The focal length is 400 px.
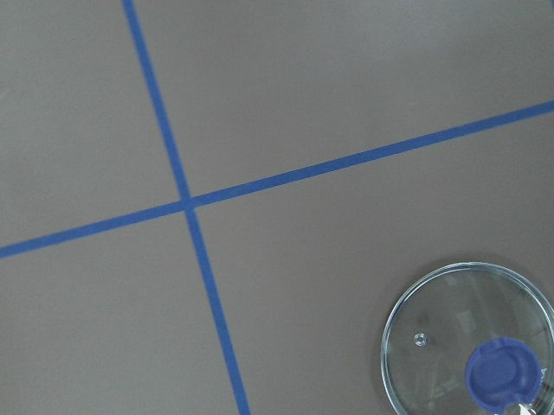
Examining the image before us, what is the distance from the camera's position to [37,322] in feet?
1.20

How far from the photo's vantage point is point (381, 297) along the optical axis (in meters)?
0.38

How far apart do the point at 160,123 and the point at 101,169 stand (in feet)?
0.23

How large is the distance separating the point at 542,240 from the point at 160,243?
36.3cm

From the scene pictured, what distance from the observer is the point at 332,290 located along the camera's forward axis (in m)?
0.38

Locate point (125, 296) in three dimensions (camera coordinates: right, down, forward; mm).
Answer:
(-140, 81, 370)

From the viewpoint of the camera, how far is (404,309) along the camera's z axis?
0.37 meters

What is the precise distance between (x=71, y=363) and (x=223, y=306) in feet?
0.48

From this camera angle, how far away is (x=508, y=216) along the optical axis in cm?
38.4

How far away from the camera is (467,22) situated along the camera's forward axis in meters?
0.39

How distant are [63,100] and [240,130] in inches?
6.58

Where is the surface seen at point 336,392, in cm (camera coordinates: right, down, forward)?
(5.5, 17.0, 37.3)

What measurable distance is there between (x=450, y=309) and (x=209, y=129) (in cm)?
28.2

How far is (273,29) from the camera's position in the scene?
384 millimetres

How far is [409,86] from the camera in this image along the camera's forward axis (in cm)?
38.6

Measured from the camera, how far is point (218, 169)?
378mm

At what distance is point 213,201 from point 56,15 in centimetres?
23.1

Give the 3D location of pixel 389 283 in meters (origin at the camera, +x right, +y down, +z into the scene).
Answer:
(0.105, 0.070, 0.378)
